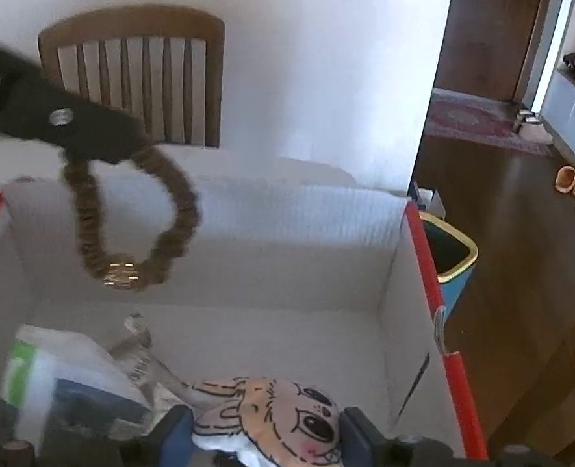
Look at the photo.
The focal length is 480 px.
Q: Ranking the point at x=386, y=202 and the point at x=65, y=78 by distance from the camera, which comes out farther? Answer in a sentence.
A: In this photo, of the point at x=386, y=202 and the point at x=65, y=78, the more distant one is the point at x=65, y=78.
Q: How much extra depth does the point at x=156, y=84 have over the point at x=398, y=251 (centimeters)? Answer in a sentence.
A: How much farther the point at x=156, y=84 is than the point at x=398, y=251 from the camera: 82.4 cm.
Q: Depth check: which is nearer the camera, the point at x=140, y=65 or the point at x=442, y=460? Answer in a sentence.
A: Of the point at x=140, y=65 and the point at x=442, y=460, nearest the camera position is the point at x=442, y=460.
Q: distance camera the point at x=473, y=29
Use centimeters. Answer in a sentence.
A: The camera is separated from the point at x=473, y=29 by 254.5 cm.
